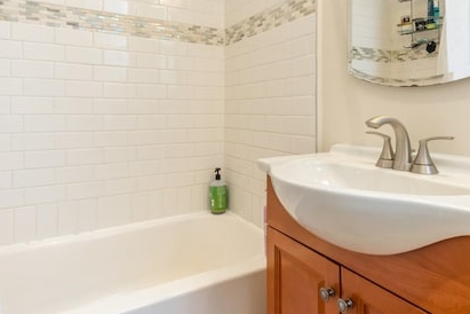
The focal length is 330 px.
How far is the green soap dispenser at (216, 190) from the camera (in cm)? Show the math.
Edge pixels: (218, 167), (218, 214)
Actual span ≈ 26.1 cm
Span in the image = 214 − 167 = 47 px
Distance from the camera = focal length × actual span ÷ span in the image = 330 × 26.1 ÷ 47 = 183.3 cm
